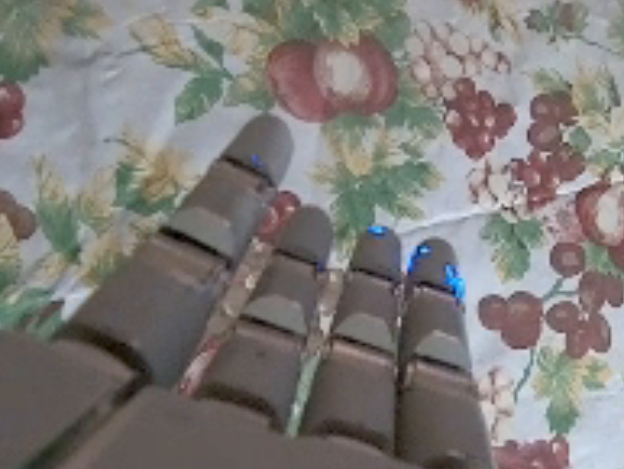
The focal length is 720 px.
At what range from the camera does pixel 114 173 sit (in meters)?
0.470

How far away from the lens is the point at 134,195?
0.470m

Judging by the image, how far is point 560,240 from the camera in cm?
54.7

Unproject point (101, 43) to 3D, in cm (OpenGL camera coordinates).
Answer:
(-12.2, 10.7, -48.2)

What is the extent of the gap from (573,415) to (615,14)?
0.334 m

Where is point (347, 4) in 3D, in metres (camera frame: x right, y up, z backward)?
(0.031, 0.153, -0.534)

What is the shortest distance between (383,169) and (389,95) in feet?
0.173

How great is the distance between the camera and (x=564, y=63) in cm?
58.4

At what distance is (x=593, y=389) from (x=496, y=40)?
26.8 centimetres

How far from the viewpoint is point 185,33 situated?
49.6 cm

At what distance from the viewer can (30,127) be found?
0.464 metres

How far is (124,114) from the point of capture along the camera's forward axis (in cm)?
47.7

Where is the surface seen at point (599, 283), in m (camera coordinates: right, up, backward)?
(0.233, -0.036, -0.548)

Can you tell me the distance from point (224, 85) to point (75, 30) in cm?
8.9

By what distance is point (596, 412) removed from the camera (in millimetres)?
525

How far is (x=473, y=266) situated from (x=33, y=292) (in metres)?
0.283

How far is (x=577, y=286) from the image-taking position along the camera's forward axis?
0.542 m

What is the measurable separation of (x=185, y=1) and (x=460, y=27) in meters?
0.204
